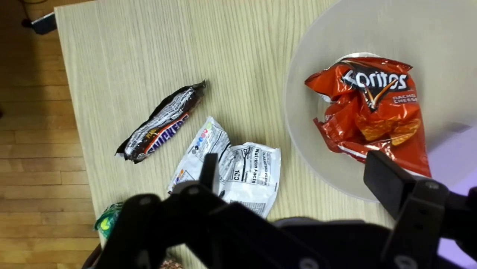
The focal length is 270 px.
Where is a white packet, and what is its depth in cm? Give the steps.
Pixel: (249, 161)
Opposite edges: (186, 153), (276, 195)
Size in the image = sqrt((276 - 186)**2 + (195 - 153)**2) = 99 px
True size ~ 12.1 cm
Depth = focal length * true size / size in the image = 270 * 12.1 / 99 = 33.0 cm
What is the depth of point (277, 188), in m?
0.33
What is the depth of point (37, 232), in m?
1.11
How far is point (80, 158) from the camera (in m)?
1.05
